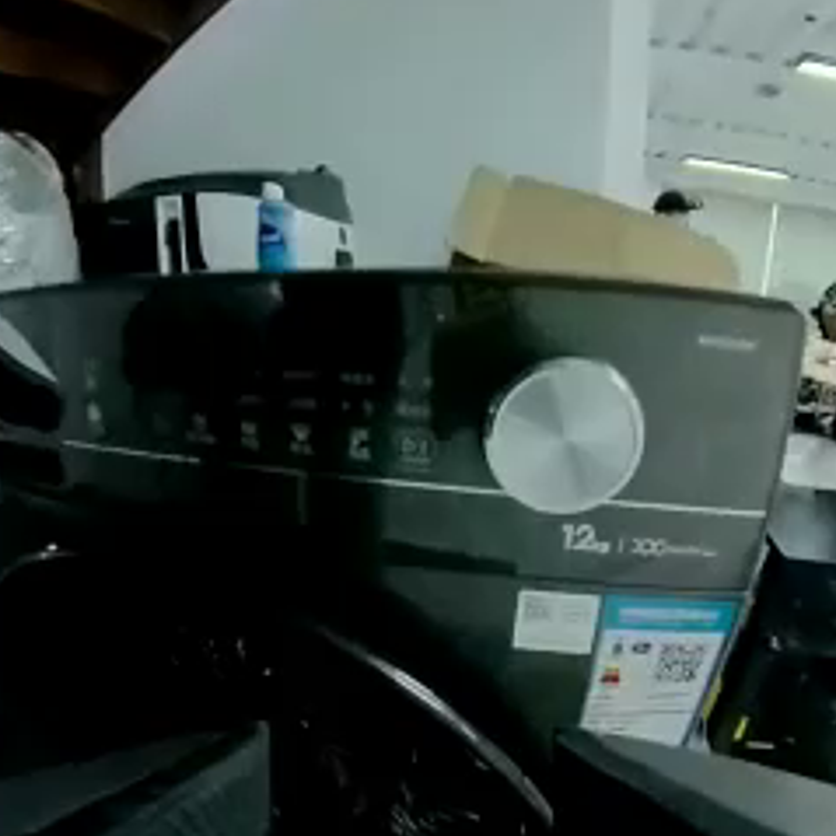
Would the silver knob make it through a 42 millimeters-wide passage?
No
